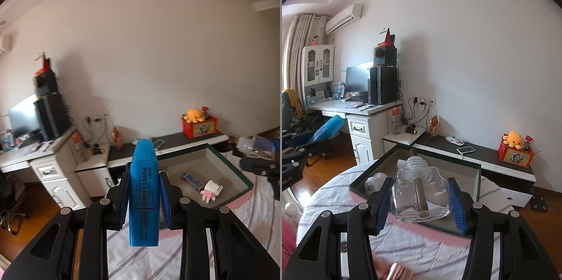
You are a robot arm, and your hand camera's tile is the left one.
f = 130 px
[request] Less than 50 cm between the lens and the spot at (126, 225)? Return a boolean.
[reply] True
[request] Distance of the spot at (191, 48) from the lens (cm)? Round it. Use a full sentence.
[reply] From where the picture was taken, the spot at (191, 48) is about 105 cm away.
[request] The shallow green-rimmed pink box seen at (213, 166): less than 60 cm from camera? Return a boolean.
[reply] True
